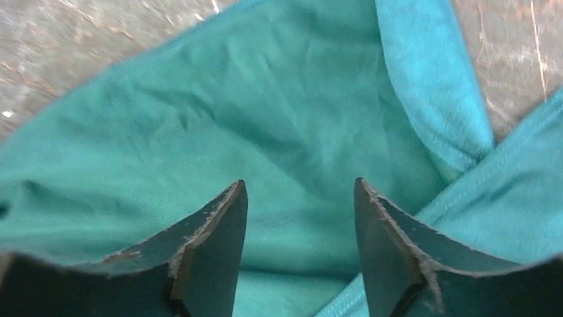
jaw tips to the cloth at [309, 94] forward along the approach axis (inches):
3.1
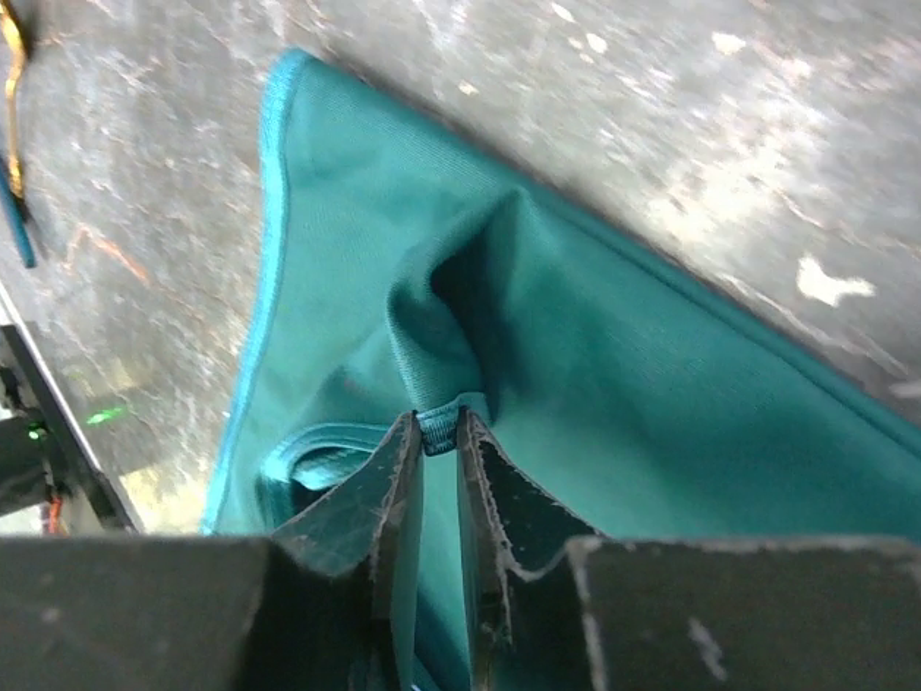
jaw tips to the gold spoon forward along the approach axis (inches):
9.7
